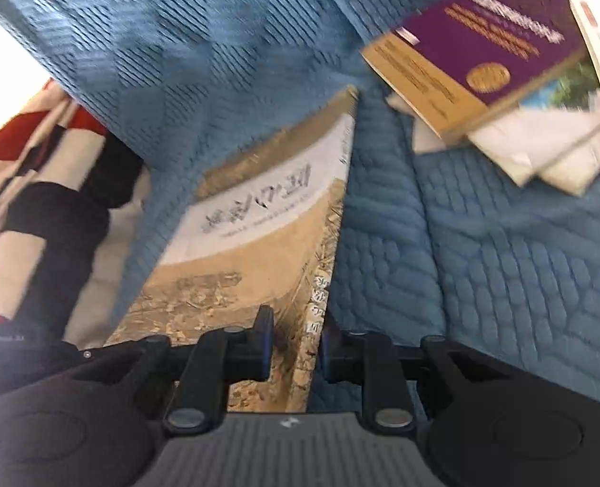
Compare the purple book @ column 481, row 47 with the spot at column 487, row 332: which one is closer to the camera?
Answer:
spot at column 487, row 332
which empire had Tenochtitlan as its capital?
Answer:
Tenochtitlan was the capital of the Aztec Empire.
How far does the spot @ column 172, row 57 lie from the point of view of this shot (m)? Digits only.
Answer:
0.355
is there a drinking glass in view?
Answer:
No, no glass in view.
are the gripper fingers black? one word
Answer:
Yes
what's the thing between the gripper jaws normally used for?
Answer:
It's a book, so it's normally used for reading.
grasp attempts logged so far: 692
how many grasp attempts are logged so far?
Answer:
692 grasp attempts
